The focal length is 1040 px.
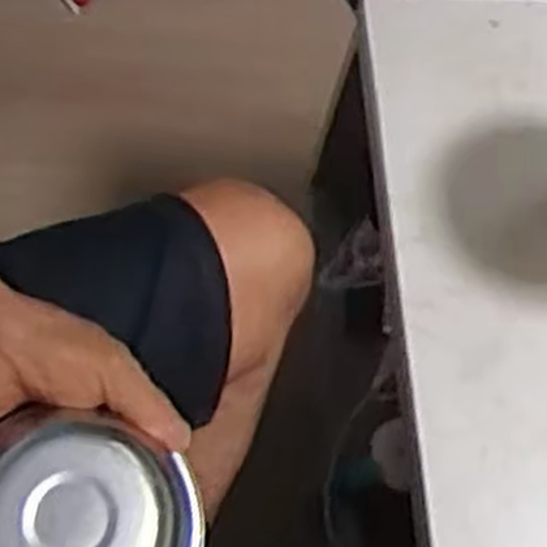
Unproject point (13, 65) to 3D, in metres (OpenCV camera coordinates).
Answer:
(-0.303, -0.242, 1.197)

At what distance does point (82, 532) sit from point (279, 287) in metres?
0.30

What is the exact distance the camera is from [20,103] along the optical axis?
46.68 inches

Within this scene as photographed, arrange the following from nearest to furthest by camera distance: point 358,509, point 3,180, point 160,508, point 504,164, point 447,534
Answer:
point 160,508 < point 447,534 < point 504,164 < point 358,509 < point 3,180

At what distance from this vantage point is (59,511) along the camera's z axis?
1.505 ft

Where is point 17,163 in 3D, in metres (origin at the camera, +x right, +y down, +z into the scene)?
(-0.272, -0.117, 1.102)

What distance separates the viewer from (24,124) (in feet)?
3.72

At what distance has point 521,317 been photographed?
67.0cm

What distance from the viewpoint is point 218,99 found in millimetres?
1207

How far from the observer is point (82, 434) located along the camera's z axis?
1.561 ft

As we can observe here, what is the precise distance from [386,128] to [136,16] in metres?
0.61

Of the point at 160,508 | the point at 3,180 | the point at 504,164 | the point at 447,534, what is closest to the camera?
the point at 160,508

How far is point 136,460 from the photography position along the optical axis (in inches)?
18.86

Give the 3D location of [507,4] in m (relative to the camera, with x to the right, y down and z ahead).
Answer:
(0.175, -0.201, 0.760)

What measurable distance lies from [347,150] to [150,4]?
34.6cm

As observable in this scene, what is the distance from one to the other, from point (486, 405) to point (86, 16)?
0.77m

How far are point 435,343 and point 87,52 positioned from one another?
0.71 meters

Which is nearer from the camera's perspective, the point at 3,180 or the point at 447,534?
the point at 447,534

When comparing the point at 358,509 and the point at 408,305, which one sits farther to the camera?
the point at 358,509

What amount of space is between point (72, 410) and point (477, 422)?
0.26m

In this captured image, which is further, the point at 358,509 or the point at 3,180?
the point at 3,180

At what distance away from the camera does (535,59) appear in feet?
2.44

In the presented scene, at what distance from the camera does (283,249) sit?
717 mm
